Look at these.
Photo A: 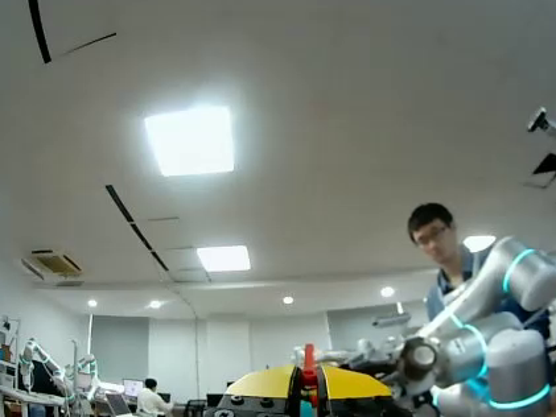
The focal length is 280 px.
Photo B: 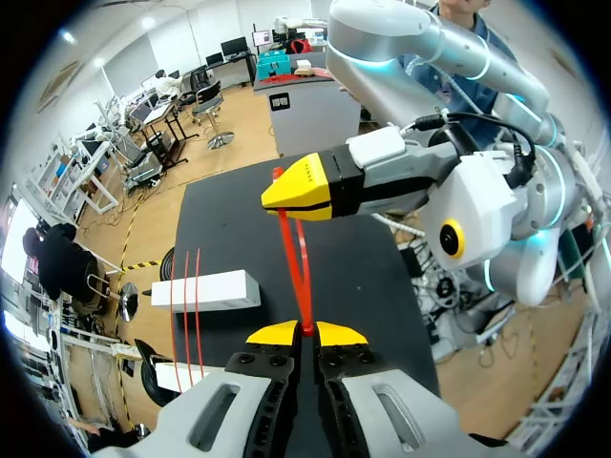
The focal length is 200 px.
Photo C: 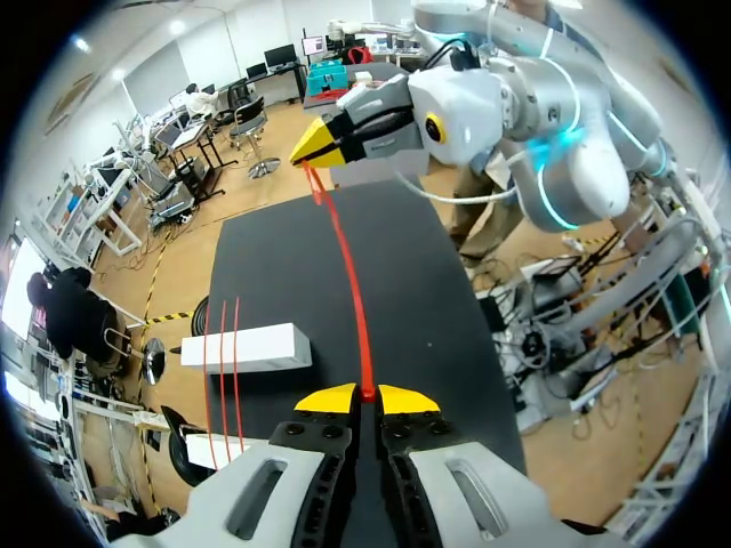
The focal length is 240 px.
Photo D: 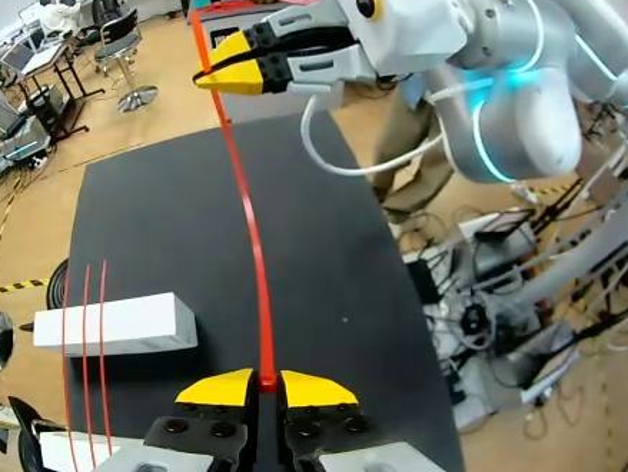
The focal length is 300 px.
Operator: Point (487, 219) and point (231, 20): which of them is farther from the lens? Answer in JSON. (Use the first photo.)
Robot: {"answer": "point (487, 219)"}
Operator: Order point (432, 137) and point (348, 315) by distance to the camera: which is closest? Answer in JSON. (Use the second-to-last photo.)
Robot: {"answer": "point (432, 137)"}
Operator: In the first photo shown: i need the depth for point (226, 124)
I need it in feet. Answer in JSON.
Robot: {"answer_ft": 5.9}
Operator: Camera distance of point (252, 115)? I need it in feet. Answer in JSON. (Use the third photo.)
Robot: {"answer_ft": 5.0}
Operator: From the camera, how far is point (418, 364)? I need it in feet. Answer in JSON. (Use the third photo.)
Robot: {"answer_ft": 1.6}
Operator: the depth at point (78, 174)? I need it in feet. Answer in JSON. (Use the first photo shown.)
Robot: {"answer_ft": 6.6}
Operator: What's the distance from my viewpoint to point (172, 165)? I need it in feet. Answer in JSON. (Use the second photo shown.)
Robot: {"answer_ft": 6.6}
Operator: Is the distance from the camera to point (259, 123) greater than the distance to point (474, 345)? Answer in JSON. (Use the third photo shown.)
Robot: {"answer": true}
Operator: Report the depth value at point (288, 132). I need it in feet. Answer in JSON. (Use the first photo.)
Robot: {"answer_ft": 6.4}
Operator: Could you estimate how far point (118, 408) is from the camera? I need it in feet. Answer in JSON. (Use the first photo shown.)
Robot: {"answer_ft": 5.4}
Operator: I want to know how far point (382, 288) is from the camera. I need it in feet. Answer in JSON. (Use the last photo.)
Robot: {"answer_ft": 1.8}
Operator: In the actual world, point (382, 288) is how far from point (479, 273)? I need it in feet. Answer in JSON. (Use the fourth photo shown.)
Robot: {"answer_ft": 2.5}
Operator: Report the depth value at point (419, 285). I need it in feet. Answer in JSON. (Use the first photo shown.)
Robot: {"answer_ft": 14.6}
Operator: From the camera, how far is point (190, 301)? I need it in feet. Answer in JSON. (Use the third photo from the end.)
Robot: {"answer_ft": 1.2}
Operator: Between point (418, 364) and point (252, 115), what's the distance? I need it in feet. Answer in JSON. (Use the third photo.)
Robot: {"answer_ft": 7.2}
